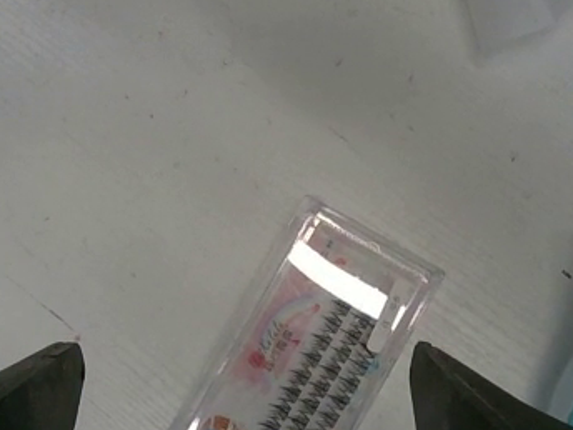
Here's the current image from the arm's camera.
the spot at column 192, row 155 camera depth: 278 mm
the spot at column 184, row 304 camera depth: 267 mm
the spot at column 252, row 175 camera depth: 275 mm
